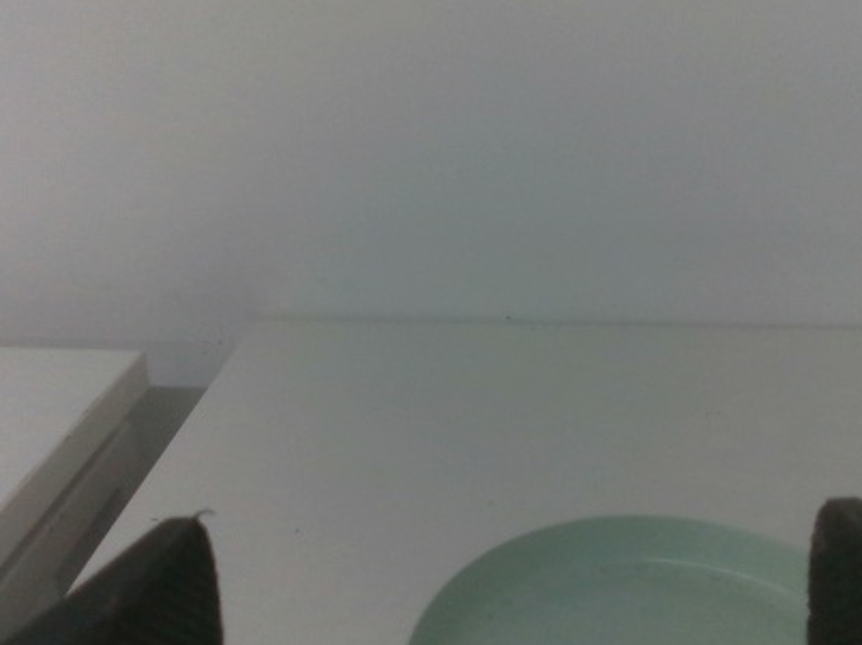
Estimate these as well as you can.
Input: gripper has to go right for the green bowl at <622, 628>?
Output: Yes
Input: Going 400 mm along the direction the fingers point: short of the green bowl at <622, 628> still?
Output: No
